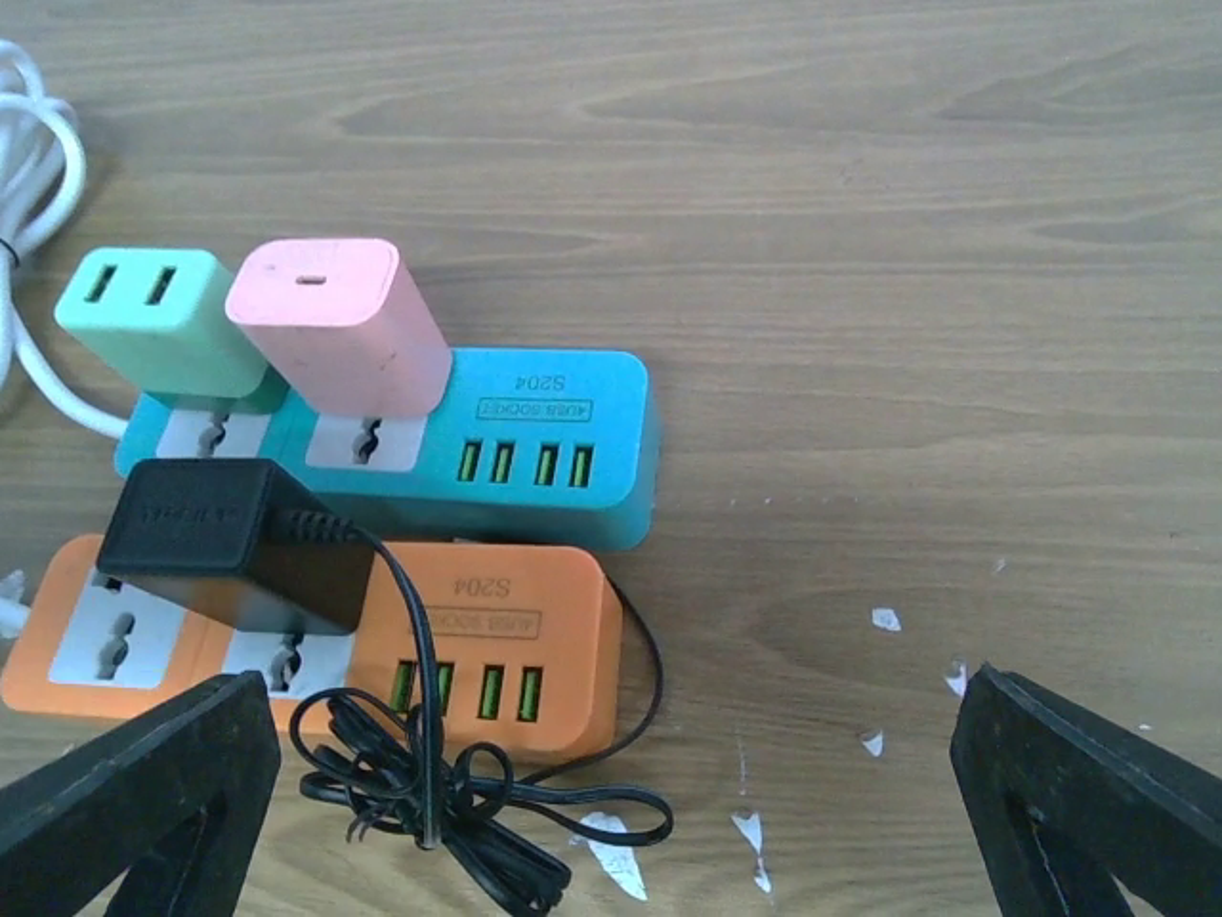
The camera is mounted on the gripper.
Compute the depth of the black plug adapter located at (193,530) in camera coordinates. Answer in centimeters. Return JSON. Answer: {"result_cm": 14.8}
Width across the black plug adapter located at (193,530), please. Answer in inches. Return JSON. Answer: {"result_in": 2.2}
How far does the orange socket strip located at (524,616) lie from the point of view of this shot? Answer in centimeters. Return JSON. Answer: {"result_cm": 18.0}
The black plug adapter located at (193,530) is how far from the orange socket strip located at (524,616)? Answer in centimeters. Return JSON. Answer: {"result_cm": 7.4}
